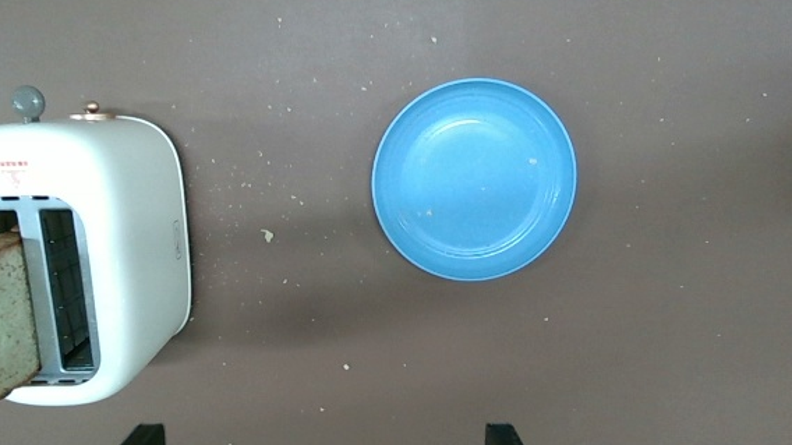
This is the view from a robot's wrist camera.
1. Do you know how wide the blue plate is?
Around 19.7cm across.
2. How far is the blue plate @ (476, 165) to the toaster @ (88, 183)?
It's about 34.7cm.
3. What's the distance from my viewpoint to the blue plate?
Close to 53.9cm.
